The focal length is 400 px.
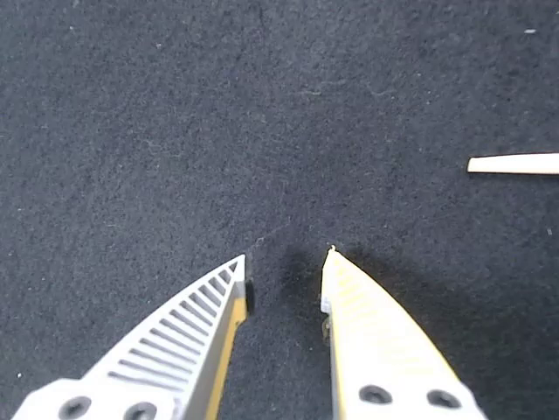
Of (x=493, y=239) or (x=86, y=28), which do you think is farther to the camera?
(x=86, y=28)

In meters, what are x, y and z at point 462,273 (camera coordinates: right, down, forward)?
(0.057, 0.020, 0.119)

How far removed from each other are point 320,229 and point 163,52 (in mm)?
85

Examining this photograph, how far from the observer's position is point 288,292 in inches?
5.18

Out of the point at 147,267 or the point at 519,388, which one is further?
the point at 147,267

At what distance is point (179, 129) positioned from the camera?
0.14 meters

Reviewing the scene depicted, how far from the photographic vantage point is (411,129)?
0.12m

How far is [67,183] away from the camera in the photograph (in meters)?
0.15

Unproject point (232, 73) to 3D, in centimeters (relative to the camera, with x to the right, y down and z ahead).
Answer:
(-1.3, -4.5, 13.8)

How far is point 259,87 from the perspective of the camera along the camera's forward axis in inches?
5.34

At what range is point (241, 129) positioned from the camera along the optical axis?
0.14 m

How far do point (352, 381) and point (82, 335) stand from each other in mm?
114

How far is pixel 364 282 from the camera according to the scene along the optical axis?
0.11 m

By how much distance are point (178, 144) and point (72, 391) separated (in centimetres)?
8.9

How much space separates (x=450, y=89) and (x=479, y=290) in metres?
0.06

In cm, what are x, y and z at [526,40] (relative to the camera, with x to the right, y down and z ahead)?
(7.5, -4.8, 11.7)

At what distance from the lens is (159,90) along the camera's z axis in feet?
0.47

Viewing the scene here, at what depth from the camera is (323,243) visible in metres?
0.13

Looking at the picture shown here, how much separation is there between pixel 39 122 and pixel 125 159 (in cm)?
4.1

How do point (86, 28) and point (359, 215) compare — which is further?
point (86, 28)

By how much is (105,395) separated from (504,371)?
4.27 inches
